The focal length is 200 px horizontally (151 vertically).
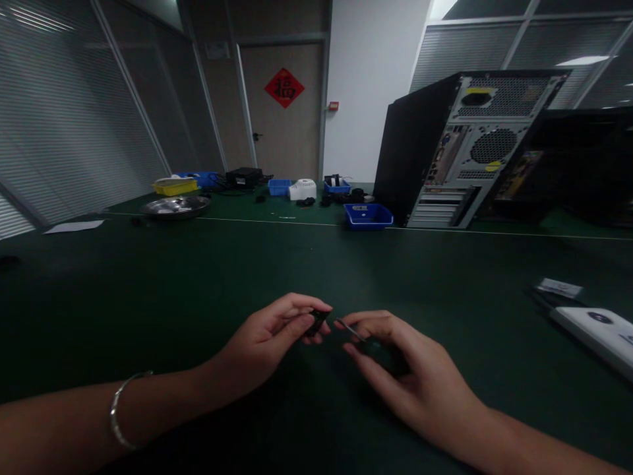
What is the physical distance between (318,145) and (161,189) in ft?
8.285

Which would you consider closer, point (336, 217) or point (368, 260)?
point (368, 260)

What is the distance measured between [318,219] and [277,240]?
155 mm

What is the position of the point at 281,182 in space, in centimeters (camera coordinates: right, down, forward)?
(-16.3, -34.0, 92.3)

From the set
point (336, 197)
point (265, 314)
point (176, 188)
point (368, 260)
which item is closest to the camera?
point (265, 314)

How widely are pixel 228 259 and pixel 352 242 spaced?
34.6 cm

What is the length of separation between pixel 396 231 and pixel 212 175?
0.944 meters

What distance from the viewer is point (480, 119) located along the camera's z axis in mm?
395

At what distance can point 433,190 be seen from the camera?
513mm

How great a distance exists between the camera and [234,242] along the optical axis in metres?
0.572

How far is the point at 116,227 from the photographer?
0.584 metres

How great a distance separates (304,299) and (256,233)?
0.409 m

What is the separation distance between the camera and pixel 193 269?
55.8 centimetres

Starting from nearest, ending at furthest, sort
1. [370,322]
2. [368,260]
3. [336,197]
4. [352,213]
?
1. [370,322]
2. [368,260]
3. [352,213]
4. [336,197]

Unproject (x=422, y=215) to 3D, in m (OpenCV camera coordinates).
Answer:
(0.292, -0.081, 0.569)

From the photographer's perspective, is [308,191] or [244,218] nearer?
[244,218]

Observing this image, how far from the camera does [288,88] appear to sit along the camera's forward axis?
2437 millimetres

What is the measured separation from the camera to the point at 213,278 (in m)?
0.560

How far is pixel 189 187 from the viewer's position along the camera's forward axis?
2.969 ft

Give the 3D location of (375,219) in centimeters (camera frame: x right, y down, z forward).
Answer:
(17.5, -7.4, 61.1)

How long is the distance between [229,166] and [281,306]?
3.797 meters

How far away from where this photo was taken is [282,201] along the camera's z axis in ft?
2.622

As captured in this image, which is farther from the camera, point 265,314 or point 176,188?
point 176,188
